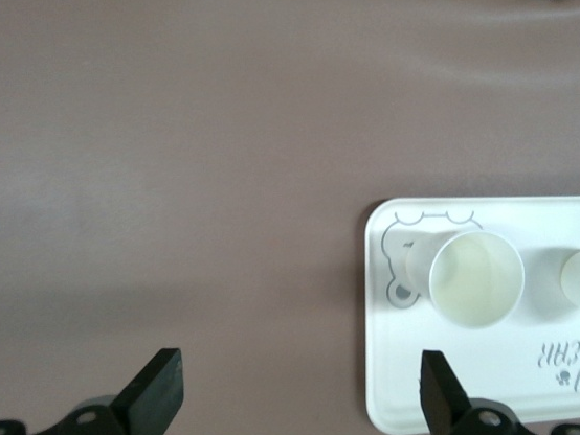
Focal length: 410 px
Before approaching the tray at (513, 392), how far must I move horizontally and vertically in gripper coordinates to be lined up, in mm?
196mm right, 131mm down
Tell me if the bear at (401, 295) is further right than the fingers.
yes
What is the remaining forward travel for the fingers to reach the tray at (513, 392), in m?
approximately 0.226m
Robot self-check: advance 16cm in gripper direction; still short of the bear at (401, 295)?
yes
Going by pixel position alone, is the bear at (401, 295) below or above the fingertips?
above
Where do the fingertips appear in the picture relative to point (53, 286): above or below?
below
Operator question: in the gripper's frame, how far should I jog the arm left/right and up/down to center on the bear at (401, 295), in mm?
80mm right, 28mm down
